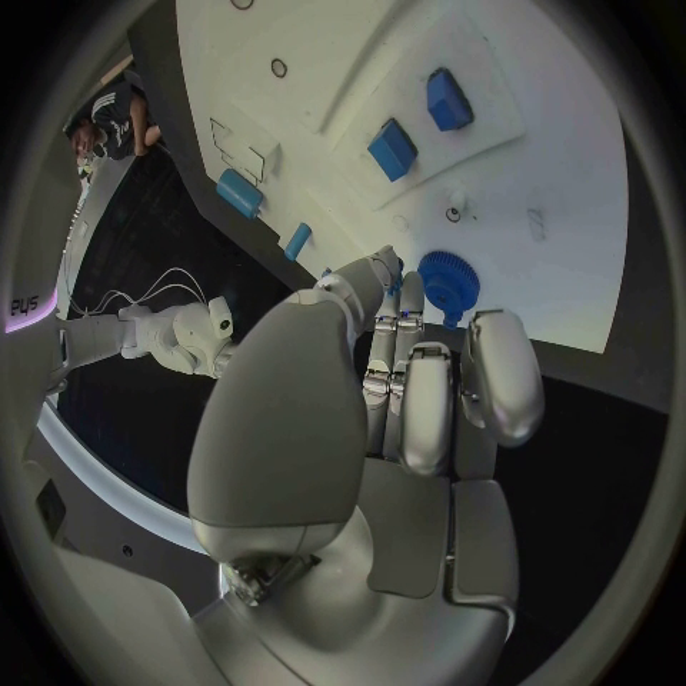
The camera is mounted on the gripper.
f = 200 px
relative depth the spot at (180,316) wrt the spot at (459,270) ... 0.147m
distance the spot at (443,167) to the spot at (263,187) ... 0.224m
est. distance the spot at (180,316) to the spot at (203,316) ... 0.050m
